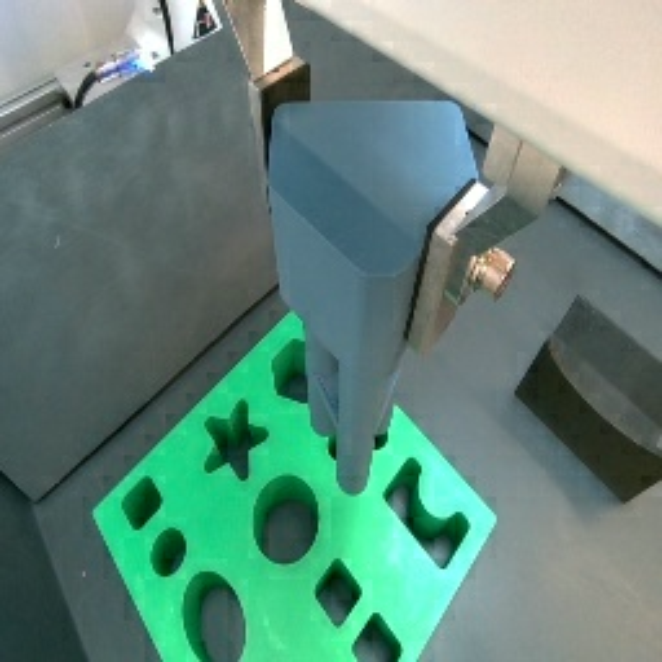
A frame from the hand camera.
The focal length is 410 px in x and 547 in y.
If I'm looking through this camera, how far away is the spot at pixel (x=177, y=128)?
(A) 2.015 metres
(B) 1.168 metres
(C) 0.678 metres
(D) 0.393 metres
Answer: D
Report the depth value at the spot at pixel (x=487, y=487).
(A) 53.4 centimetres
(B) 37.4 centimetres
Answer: B
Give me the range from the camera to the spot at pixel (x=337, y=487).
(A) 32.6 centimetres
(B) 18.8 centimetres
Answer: A
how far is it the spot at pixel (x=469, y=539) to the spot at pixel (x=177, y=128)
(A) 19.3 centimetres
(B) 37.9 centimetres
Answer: B
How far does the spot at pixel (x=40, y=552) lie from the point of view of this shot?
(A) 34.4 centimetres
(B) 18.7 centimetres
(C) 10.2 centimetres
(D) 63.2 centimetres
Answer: A
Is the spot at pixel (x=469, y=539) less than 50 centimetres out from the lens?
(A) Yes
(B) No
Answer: A
